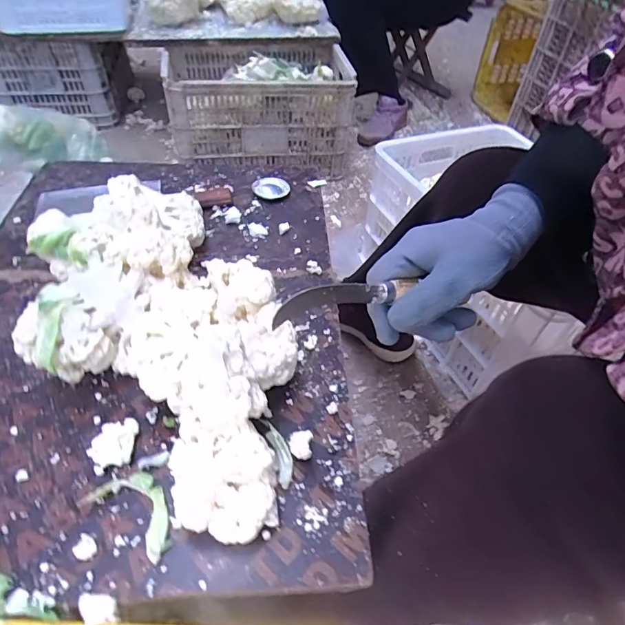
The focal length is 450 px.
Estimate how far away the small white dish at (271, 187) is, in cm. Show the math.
Endpoints: (251, 189), (290, 189)
Real span ≈ 7.0 cm
Apparent span = 290 − 251 = 39 px
Depth = focal length × real span / apparent span = 450 × 7.0 / 39 = 80.8 cm
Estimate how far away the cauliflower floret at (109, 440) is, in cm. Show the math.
Endpoints: (86, 450), (134, 449)
Real span ≈ 4.8 cm
Apparent span = √((134 − 86)² + (450 − 449)²) = 48 px
Depth = focal length × real span / apparent span = 450 × 4.8 / 48 = 45.0 cm
